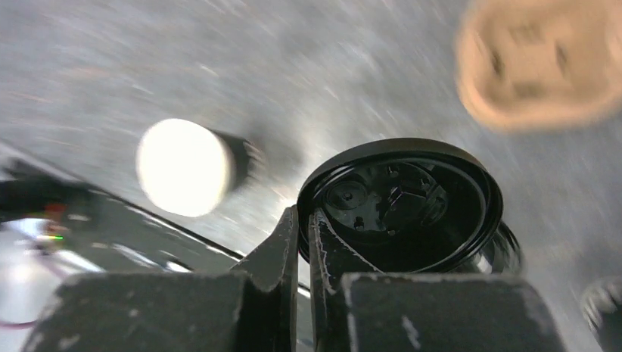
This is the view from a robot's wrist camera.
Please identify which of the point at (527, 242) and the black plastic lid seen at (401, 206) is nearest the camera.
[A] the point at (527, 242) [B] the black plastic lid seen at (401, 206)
[B]
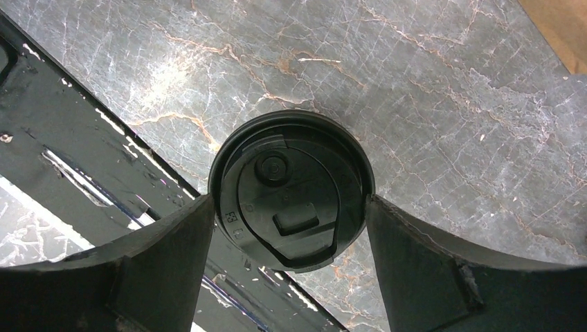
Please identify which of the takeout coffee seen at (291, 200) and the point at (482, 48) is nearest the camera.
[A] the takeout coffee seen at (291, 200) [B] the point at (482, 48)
[A]
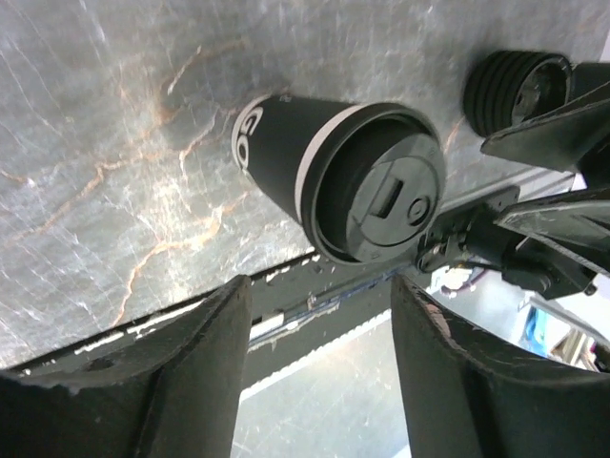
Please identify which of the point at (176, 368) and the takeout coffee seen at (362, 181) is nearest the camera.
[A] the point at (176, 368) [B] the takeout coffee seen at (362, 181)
[A]
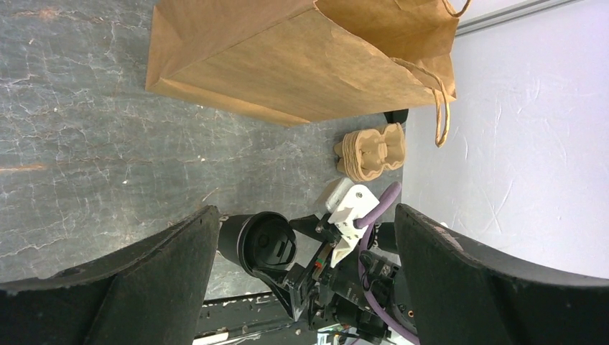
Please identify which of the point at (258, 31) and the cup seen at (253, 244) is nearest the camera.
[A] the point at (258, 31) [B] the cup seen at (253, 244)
[A]
